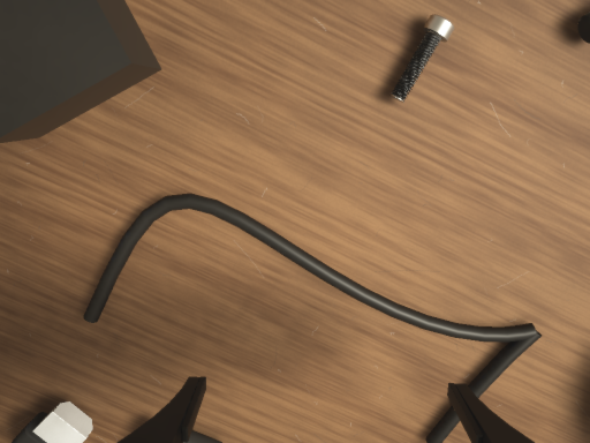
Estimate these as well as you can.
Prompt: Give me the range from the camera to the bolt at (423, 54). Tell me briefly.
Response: It's roughly 153 mm from the lens.

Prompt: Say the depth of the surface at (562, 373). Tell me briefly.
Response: 189 mm.

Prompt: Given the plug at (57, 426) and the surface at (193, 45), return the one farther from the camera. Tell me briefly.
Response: Farther: the plug at (57, 426)

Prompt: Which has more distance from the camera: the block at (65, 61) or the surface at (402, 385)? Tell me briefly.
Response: The surface at (402, 385) is farther.

